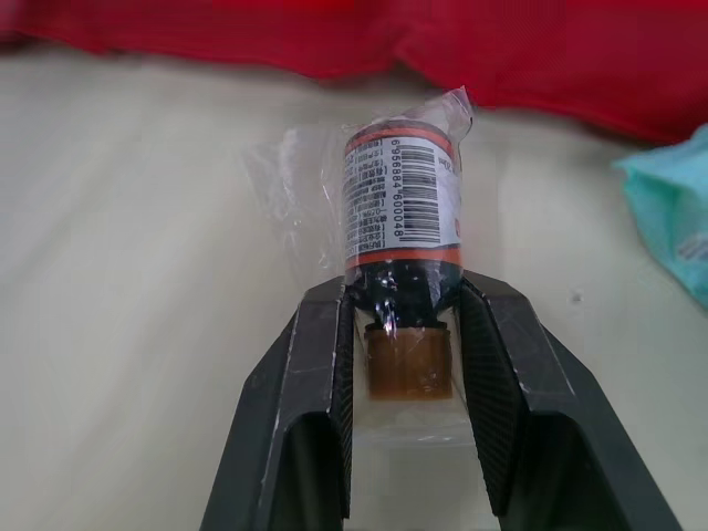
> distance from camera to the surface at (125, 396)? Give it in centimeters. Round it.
Around 13 cm.
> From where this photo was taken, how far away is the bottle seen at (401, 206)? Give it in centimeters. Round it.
9 cm.
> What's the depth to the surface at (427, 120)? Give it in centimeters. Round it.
Close to 10 cm.
